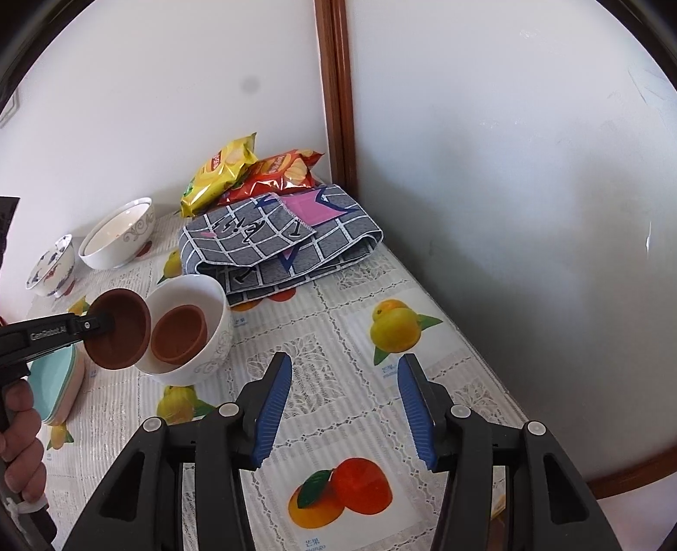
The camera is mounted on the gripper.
<question>I want to know how far the spot at pixel (276, 182) is from the camera.</question>
<answer>43.0 centimetres.</answer>
<question>Find which of the spot at pixel (541, 386) and the spot at pixel (557, 202) lies farther from the camera.</question>
<answer>The spot at pixel (541, 386).</answer>
<question>Estimate how far from the lens the spot at pixel (155, 286) is.</question>
<answer>34.2 centimetres.</answer>
<question>I want to know how far the spot at pixel (529, 242) is from the camera.</question>
<answer>26.3 centimetres.</answer>
<question>what is distance of the spot at pixel (400, 204) to the camera</question>
<answer>50.7 centimetres.</answer>
<question>What is the distance between the spot at pixel (400, 204) and the spot at pixel (155, 286), measured point to point?</question>
<answer>46.2 centimetres.</answer>
<question>Let me know the depth of the spot at pixel (292, 333).</question>
<answer>27.0 centimetres.</answer>
<question>Estimate how far the spot at pixel (541, 386) lies from the spot at pixel (292, 333) in the physical scene.</question>
<answer>35.8 centimetres.</answer>
